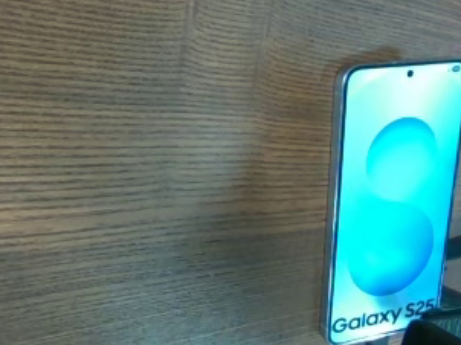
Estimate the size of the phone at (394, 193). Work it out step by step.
True span ~ 14.5 cm
Opposite edges: (386, 333), (403, 62)
Apparent span = sqrt((403 - 386)**2 + (333 - 62)**2) = 272 px
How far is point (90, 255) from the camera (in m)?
0.181
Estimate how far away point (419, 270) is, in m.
0.263
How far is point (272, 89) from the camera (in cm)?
20.7
